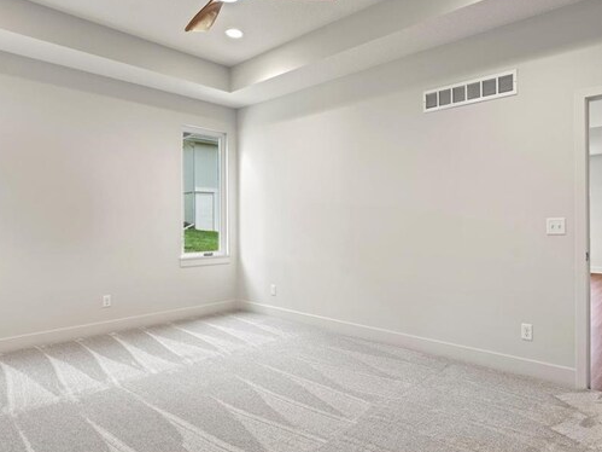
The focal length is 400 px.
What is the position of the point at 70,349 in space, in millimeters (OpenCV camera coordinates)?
(-2162, 1164, 3862)

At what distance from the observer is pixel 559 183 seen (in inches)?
113

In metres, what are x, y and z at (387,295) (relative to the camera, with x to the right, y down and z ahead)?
(0.87, 0.69, 3.93)

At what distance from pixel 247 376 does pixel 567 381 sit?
7.84 feet

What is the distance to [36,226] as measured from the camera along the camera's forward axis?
3.99 m

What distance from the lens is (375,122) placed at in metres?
4.01

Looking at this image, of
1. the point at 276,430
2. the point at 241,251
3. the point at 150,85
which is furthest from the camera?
the point at 241,251

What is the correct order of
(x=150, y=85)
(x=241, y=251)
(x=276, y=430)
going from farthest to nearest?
(x=241, y=251)
(x=150, y=85)
(x=276, y=430)

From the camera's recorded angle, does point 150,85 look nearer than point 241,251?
Yes

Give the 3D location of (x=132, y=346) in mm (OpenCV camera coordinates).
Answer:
(-1631, 1164, 3948)

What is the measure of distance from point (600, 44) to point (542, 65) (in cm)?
37

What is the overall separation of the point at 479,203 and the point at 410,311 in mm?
1192

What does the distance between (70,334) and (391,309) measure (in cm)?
326

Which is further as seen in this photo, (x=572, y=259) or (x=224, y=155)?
(x=224, y=155)

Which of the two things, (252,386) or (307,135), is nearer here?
(252,386)

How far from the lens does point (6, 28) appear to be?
337cm

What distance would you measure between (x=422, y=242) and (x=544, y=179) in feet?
3.73

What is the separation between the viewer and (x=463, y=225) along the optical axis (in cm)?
339

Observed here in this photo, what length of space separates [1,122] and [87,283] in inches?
67.3

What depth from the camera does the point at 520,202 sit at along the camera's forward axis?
3.06 metres

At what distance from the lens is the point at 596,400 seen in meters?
2.57

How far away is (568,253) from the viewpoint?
9.31ft

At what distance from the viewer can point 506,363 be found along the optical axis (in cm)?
313
